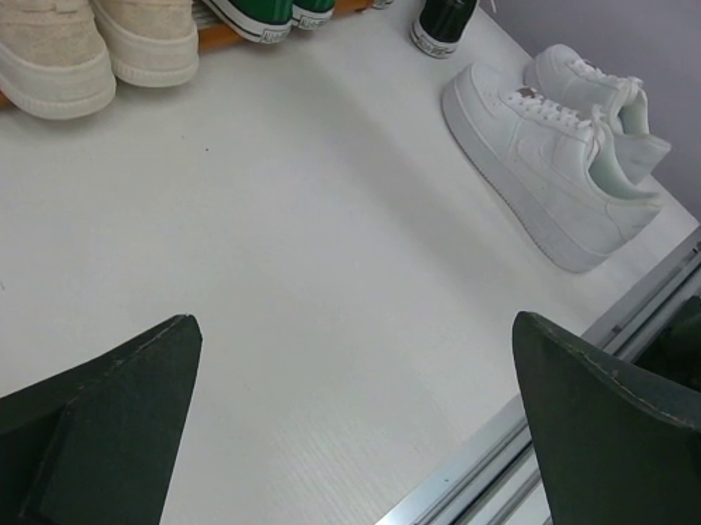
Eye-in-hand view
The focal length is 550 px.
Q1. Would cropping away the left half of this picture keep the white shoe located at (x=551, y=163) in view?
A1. yes

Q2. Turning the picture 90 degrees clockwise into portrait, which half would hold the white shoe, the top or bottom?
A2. bottom

